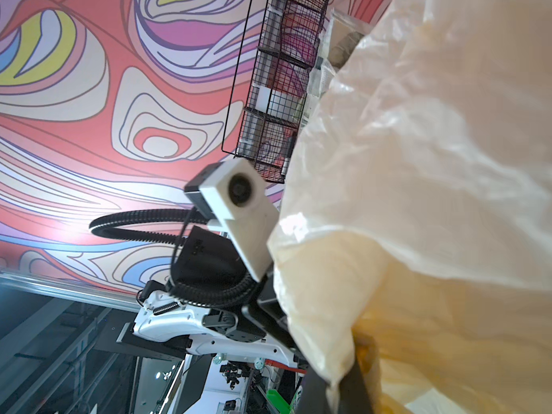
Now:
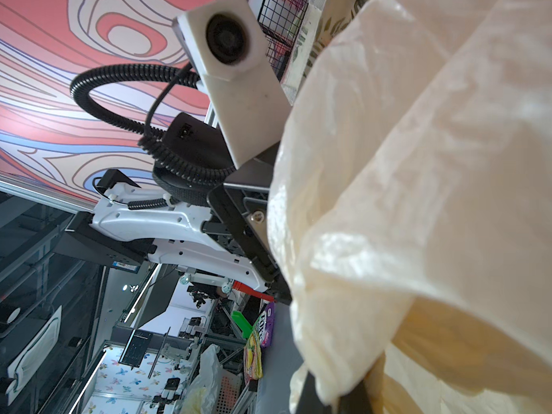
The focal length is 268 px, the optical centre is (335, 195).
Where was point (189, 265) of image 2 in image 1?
[223, 351]
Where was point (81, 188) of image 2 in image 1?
[120, 282]
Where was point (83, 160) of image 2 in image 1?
[123, 256]
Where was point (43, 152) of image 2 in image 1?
[88, 254]
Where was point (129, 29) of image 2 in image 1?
[160, 138]
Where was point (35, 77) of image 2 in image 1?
[84, 190]
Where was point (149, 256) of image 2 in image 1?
[187, 350]
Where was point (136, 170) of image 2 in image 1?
[168, 257]
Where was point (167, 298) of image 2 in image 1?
[201, 383]
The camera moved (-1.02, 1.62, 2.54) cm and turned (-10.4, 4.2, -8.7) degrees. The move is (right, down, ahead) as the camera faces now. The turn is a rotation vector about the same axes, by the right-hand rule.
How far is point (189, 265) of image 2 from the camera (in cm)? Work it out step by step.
Same point in image 1: (223, 351)
Lens distortion: small, but non-square pixels can throw off triangulation
Estimated depth ≈ 41.0 cm
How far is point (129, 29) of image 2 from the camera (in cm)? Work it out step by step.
Same point in image 1: (160, 138)
Lens distortion: small, but non-square pixels can throw off triangulation
Estimated depth ≈ 57.5 cm
